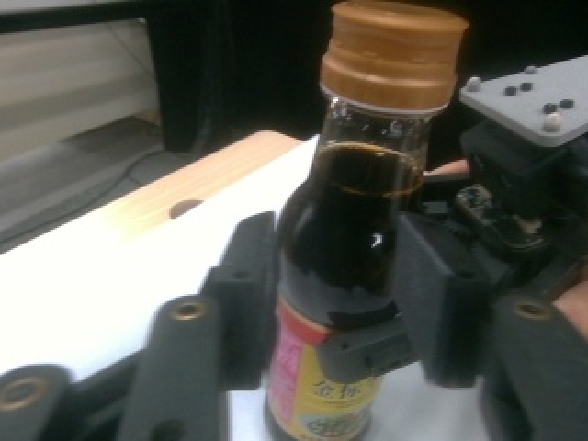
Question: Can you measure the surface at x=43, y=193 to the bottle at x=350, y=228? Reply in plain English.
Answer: The bottle at x=350, y=228 lies at a distance from the surface at x=43, y=193 of about 1717mm.

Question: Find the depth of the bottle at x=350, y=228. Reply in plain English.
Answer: The range from the camera to the bottle at x=350, y=228 is 137mm.

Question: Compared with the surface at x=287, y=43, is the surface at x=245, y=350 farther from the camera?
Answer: no

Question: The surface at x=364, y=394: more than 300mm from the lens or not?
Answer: no

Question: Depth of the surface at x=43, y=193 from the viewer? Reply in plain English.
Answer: Seen from the camera, the surface at x=43, y=193 lies at a depth of 1538mm.

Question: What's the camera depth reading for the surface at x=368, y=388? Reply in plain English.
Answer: The scene depth at the surface at x=368, y=388 is 188mm.

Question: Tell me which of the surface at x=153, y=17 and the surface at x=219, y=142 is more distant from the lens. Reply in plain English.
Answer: Of the surface at x=153, y=17 and the surface at x=219, y=142, the camera is farther from the surface at x=219, y=142.

